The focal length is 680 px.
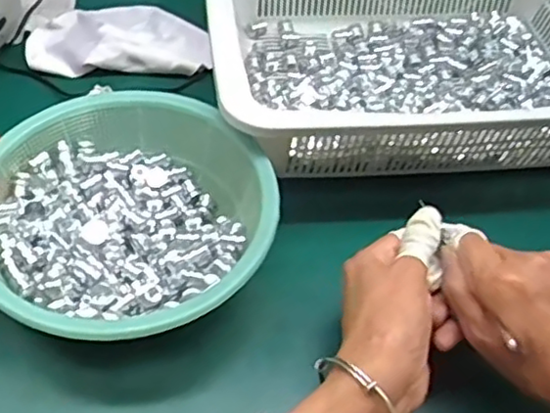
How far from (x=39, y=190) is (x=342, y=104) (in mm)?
238

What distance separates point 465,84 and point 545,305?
0.28 meters

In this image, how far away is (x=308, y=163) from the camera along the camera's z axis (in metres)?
0.48

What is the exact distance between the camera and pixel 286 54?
1.927ft

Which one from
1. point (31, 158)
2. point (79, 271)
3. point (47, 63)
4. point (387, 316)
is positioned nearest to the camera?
point (387, 316)

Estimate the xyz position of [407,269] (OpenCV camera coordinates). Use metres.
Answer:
(0.072, 0.035, 0.374)

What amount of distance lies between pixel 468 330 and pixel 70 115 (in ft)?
0.96

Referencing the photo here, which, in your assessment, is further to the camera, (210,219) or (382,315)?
(210,219)

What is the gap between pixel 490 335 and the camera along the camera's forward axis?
0.36 meters

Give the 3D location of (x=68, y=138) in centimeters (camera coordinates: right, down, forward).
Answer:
(-14.4, -4.7, 46.6)

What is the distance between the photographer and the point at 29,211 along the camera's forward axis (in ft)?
1.38

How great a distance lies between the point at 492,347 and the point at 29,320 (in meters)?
0.25

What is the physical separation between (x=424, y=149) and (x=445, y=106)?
79 millimetres

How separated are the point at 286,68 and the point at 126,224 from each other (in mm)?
218

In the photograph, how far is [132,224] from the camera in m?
0.45

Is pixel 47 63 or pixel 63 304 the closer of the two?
pixel 63 304

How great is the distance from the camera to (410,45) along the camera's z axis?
609 millimetres

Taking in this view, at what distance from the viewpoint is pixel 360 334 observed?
352 mm

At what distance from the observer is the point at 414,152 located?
1.592 ft

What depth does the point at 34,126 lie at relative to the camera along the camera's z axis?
0.45m

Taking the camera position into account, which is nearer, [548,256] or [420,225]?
[548,256]

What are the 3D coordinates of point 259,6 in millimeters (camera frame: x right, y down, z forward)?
(-14, -179, 611)

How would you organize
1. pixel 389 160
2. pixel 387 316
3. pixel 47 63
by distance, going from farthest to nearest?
pixel 47 63, pixel 389 160, pixel 387 316
